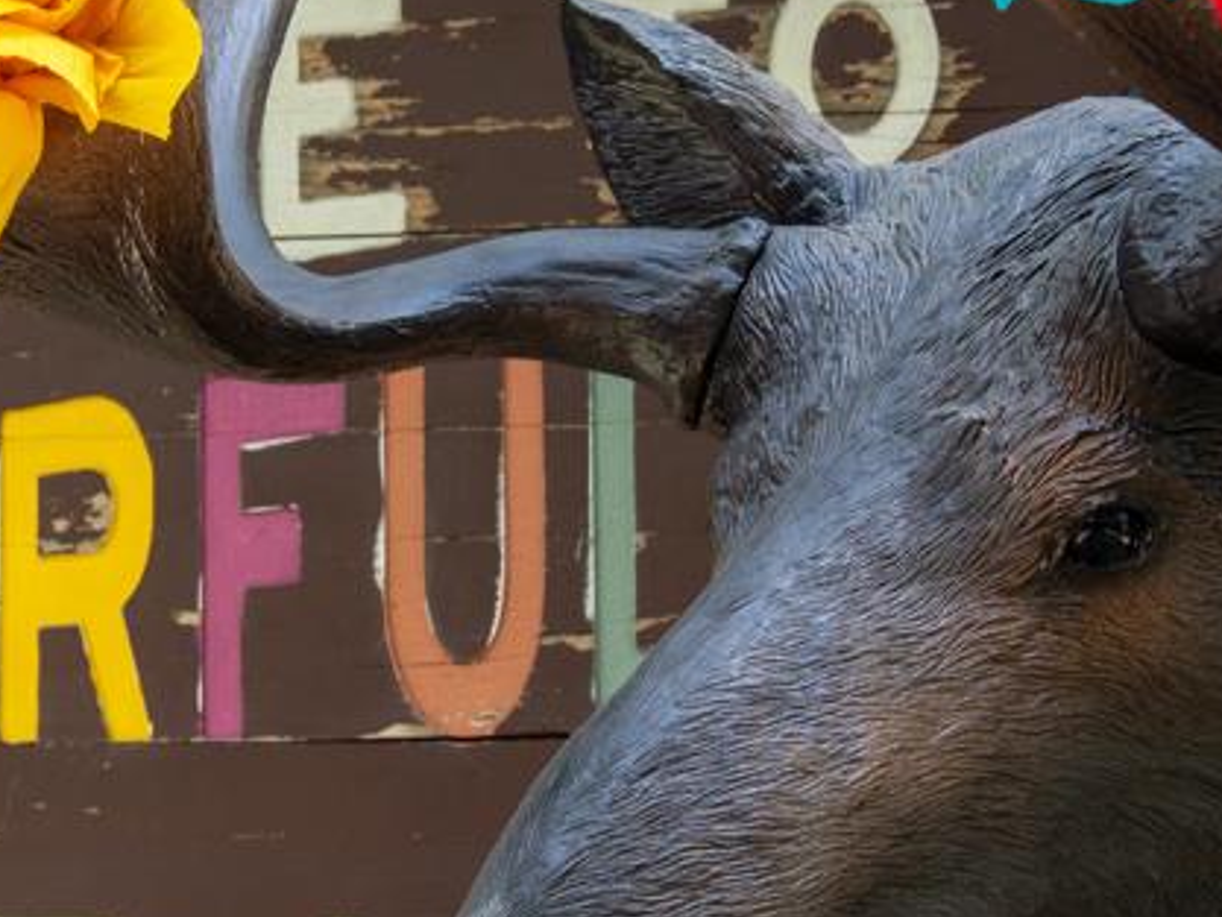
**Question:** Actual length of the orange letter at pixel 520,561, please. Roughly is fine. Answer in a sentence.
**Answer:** It comes to about 27 cm.

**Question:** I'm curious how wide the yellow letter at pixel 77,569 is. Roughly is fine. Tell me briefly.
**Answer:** About 11 cm, judging by the image.

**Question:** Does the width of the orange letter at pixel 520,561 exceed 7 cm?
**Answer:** yes

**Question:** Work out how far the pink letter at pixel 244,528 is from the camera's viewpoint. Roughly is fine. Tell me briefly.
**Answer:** About 338 cm.

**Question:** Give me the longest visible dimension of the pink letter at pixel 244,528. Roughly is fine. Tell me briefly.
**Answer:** 26 cm end to end.

